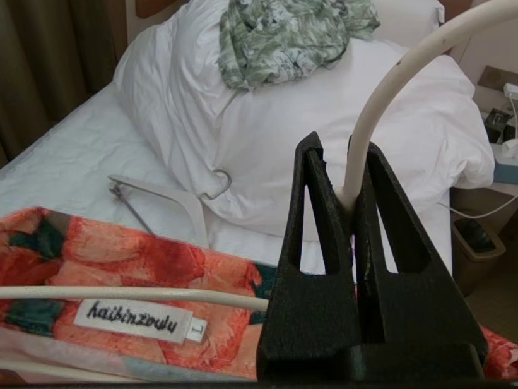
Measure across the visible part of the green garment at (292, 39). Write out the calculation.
True span ≈ 30.6 cm
Endpoints: (220, 19), (342, 54)
Apparent span = sqrt((342 - 220)^2 + (54 - 19)^2) = 127 px
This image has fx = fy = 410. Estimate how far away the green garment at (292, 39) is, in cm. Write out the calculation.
Distance = focal length * true span / apparent span = 410 * 30.6 / 127 = 98.8 cm
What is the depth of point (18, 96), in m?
1.623
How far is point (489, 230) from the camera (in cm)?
157.5
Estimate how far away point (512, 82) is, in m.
1.633
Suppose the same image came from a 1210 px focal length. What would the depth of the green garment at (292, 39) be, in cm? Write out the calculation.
Distance = focal length * true span / apparent span = 1210 * 30.6 / 127 = 291.5 cm
